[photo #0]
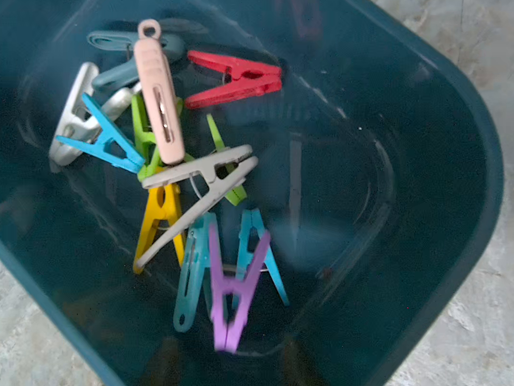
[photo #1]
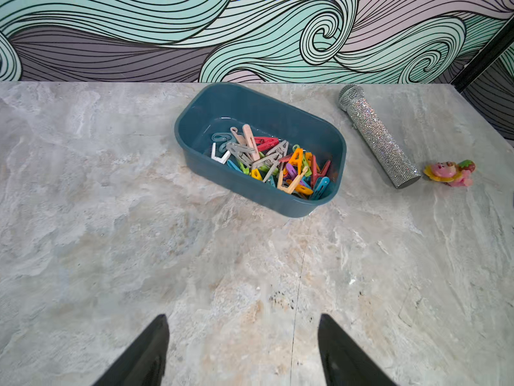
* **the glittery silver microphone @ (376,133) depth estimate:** 42.8 centimeters.
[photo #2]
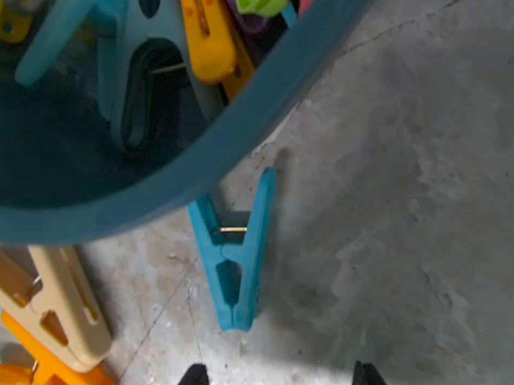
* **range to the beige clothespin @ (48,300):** 12.4 centimeters.
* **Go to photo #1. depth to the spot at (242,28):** 43.1 centimeters.
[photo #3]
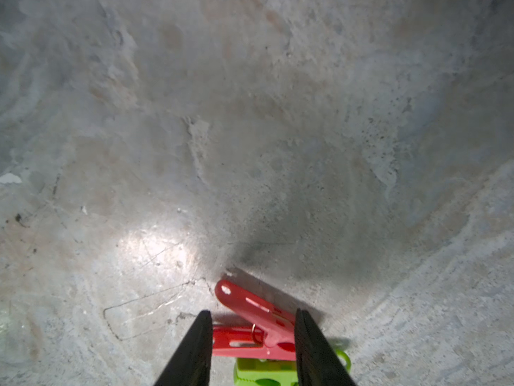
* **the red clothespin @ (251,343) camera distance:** 11.3 centimeters.
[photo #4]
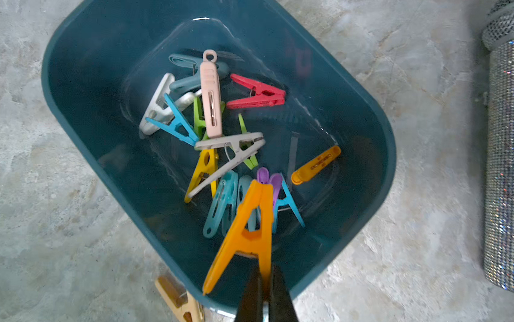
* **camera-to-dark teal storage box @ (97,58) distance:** 18.6 centimeters.
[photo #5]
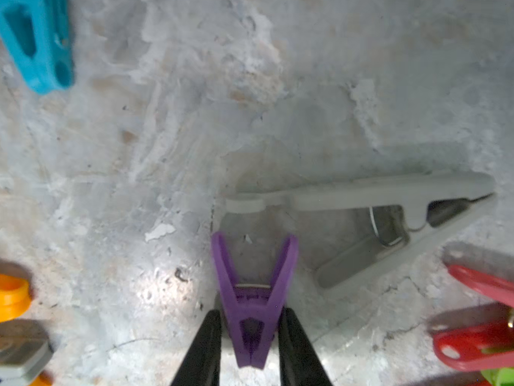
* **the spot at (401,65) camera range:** 8.1 centimeters.
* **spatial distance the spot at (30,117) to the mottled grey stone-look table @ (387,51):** 11.7 centimeters.
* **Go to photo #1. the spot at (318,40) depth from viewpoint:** 48.7 centimeters.
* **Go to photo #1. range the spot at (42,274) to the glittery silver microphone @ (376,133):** 54.8 centimeters.
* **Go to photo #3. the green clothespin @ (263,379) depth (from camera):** 11.9 centimeters.
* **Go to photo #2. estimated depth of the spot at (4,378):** 13.2 centimeters.
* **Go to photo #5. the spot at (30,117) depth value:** 7.9 centimeters.
